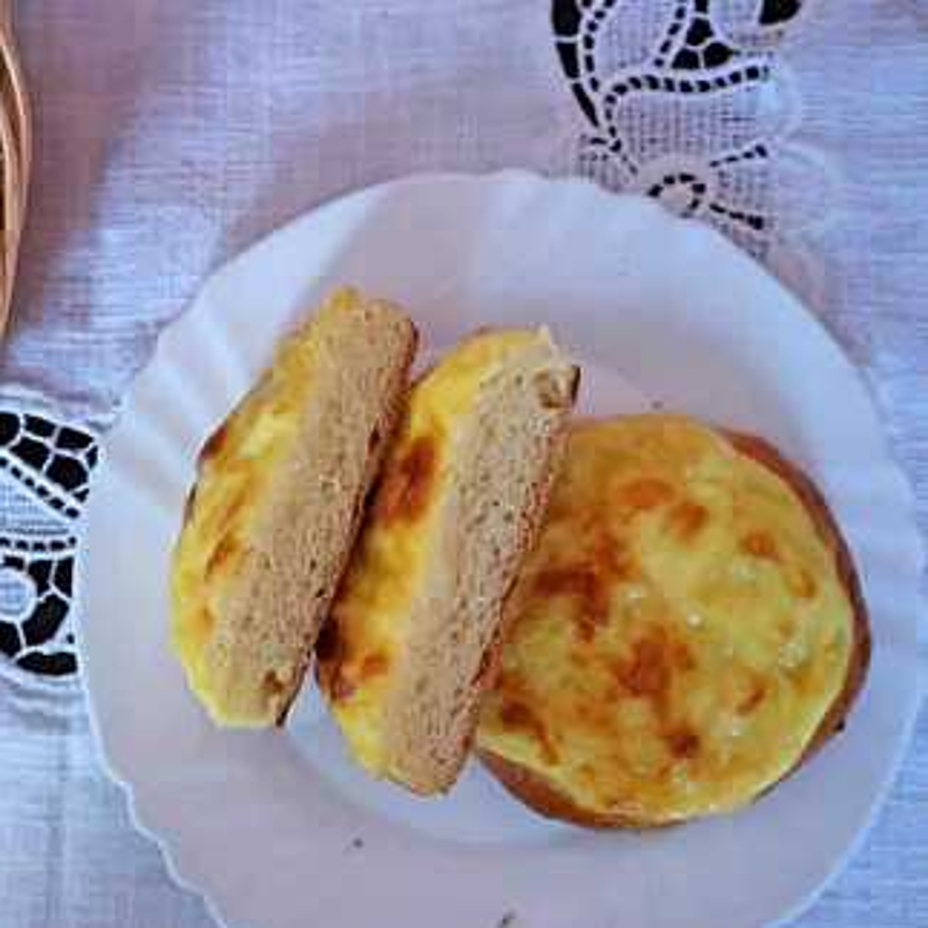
[request] Compute the depth of the baked pastry at <446, 555> in camera coordinates. In cm, please. Leave out the unit.
[reply] 59.7
[request] How long is the baked pastry at <446, 555> in actual size (cm)? Leave out the unit.
[reply] 11.2
